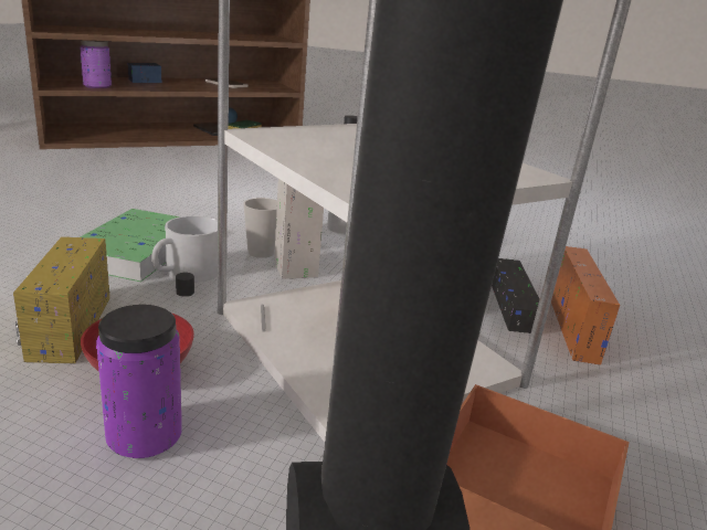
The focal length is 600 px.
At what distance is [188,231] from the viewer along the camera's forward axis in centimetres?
101.5

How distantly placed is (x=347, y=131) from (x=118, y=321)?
0.413m

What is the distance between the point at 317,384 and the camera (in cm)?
71.8

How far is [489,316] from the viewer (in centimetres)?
96.2

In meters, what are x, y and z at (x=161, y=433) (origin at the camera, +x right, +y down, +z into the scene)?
(-0.193, 0.170, 0.592)

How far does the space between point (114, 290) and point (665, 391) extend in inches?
31.40

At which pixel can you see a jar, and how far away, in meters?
[139,380], 0.554 meters

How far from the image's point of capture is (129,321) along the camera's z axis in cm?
56.8

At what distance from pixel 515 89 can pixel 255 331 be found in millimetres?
647

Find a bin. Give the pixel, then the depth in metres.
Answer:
(533, 467), 0.652 metres

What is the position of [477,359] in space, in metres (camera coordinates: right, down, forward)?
(0.164, 0.125, 0.809)

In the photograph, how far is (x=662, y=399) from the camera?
802 mm

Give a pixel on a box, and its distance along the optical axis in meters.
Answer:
(62,299), 0.692 meters

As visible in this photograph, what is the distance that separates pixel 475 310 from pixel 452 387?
0.040m

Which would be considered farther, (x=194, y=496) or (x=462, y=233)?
(x=194, y=496)

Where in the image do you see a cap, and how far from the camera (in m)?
(185, 284), 0.909 m

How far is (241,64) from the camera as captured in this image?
1.992 meters

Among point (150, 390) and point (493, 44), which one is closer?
point (493, 44)

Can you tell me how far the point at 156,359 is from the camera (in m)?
0.554

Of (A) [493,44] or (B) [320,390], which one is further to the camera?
(B) [320,390]

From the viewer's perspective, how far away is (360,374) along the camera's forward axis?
0.907 ft
